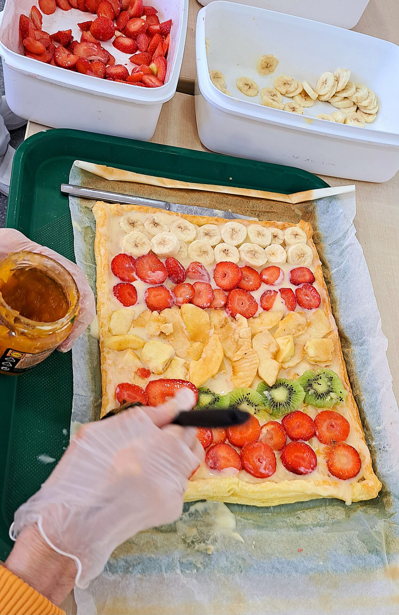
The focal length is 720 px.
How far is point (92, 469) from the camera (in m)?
0.534
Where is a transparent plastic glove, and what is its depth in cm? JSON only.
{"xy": [115, 483], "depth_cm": 53.4}
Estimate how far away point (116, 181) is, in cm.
82.8
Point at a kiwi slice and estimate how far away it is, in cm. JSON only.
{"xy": [322, 388], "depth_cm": 74.8}
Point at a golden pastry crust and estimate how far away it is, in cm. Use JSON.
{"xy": [238, 484], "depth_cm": 67.7}
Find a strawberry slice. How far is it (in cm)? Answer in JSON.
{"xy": [167, 390], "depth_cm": 69.8}
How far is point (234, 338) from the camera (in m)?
0.763
